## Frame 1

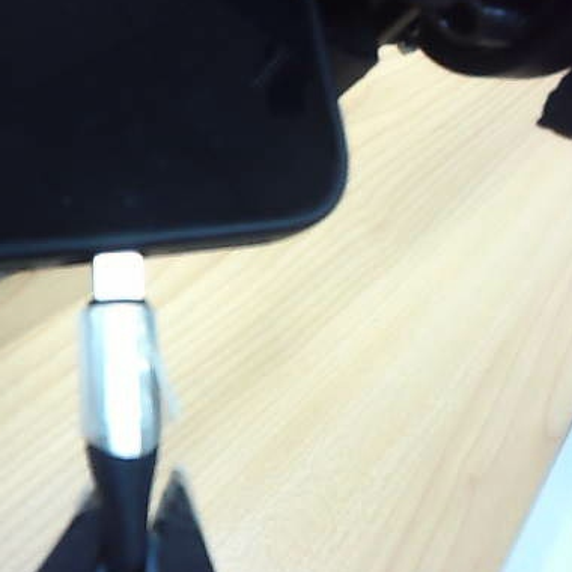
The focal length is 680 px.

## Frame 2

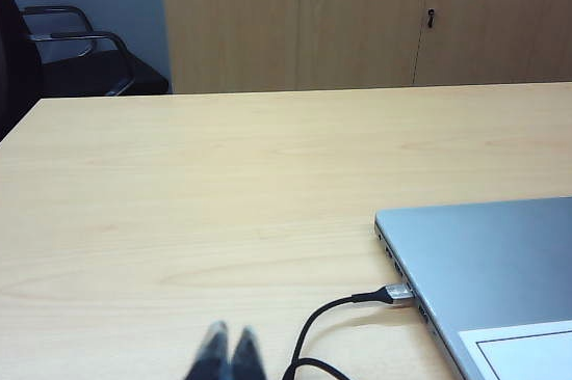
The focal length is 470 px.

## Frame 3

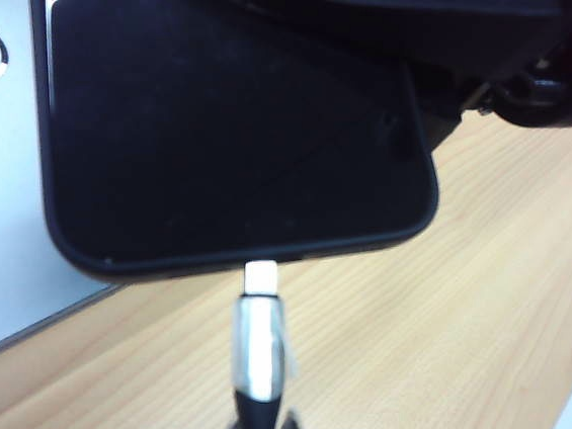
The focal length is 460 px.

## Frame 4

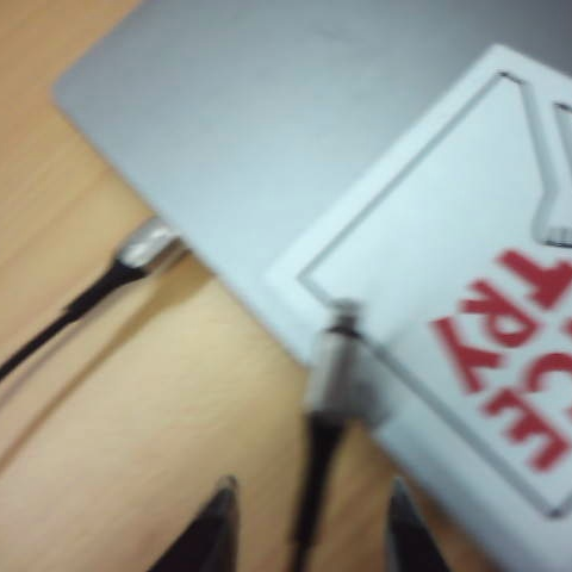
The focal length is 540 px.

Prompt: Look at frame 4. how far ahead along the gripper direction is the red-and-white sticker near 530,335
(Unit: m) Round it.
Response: approx. 0.03 meters

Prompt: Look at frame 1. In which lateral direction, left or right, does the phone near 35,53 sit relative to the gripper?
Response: left

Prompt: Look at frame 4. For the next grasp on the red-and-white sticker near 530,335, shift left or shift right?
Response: right

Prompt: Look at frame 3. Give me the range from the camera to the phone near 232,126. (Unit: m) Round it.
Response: approx. 0.09 meters

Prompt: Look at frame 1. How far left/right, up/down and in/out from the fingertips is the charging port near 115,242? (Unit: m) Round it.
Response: 0.00 meters to the left; 0.03 meters up; 0.01 meters forward

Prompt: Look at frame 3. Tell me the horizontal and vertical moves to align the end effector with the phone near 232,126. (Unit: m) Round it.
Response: 0.01 meters to the left; 0.06 meters up

